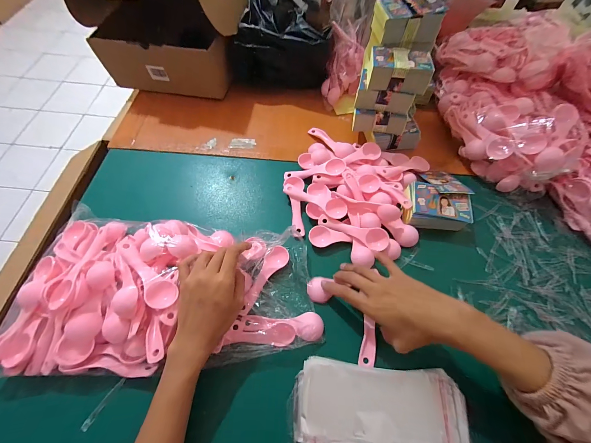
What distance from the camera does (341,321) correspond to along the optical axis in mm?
353

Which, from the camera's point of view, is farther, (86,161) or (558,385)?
(86,161)

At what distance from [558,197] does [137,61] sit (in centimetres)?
83.6

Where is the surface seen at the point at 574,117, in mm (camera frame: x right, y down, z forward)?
(460, -172, 413)

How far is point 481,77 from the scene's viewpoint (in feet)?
1.623

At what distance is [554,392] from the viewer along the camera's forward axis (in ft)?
0.709

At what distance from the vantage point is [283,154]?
49.5 centimetres

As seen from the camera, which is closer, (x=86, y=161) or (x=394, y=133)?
(x=394, y=133)

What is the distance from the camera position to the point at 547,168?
0.400 metres

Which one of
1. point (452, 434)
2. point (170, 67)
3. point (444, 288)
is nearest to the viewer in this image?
point (452, 434)

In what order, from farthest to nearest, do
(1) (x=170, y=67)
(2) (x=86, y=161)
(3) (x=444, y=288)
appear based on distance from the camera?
1. (2) (x=86, y=161)
2. (1) (x=170, y=67)
3. (3) (x=444, y=288)

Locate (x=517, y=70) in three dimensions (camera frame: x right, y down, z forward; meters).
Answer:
(0.389, -0.265, 0.439)

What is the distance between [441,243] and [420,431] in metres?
0.256

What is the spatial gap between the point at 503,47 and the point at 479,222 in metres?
0.326

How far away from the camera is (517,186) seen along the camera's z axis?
1.459 feet

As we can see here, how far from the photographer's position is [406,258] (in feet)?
1.315

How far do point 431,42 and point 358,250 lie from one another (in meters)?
0.365

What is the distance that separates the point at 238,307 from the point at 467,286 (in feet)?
1.112

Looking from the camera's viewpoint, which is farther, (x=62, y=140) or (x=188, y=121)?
(x=62, y=140)

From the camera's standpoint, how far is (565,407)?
0.213m

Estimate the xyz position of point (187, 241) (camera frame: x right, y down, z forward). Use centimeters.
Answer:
(-14.7, 2.7, 34.1)

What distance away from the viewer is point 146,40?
0.473m

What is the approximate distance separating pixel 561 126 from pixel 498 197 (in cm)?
14.2
